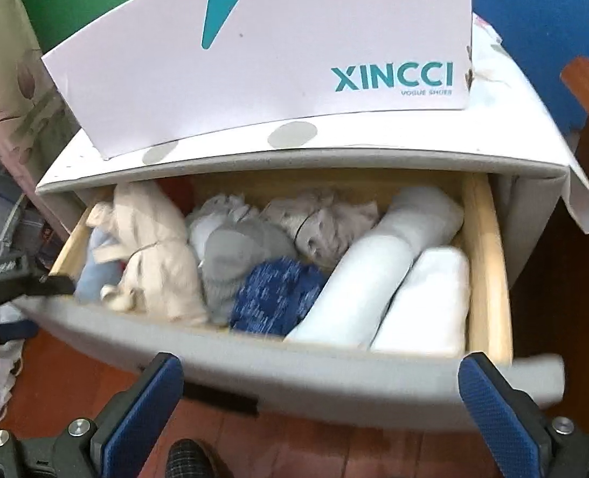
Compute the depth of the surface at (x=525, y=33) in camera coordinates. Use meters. 0.353 meters
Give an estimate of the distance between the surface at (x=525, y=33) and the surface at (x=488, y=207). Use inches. 16.0 inches
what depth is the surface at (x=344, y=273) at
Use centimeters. 23.0 centimeters
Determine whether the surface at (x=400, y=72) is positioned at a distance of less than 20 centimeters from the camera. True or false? true
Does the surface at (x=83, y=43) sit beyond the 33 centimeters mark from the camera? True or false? false
